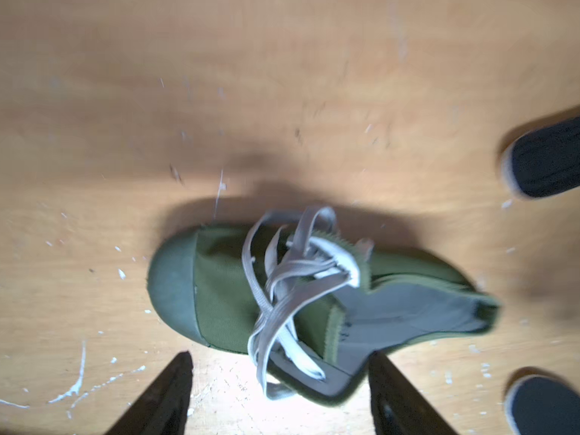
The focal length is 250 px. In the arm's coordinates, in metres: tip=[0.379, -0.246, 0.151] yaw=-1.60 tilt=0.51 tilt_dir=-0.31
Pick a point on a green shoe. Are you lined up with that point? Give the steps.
Green shoe: at (229, 293)
Spot straight below the gripper: (258, 309)
Error right in the picture ≈ -0.017 m
Error up in the picture ≈ 0.002 m
Picture right, in the arm's axes = (cos(yaw), sin(yaw)) = (cos(-1.60), sin(-1.60)) = (-0.029, -1.000)
Picture up, in the arm's axes = (-sin(yaw), cos(yaw)) = (1.000, -0.029)
Move = error right × picture right + error up × picture up = -0.017 × (-0.029, -1.000) + 0.002 × (1.000, -0.029) = (0.002, 0.017) m
Goal = tip + move = (0.379, -0.246) + (0.002, 0.017) = (0.381, -0.229) m
Distance to move = √(0.002² + 0.017²) = 0.017 m
Lined up (within 0.02 m)? 0.017 < 0.02, so yes
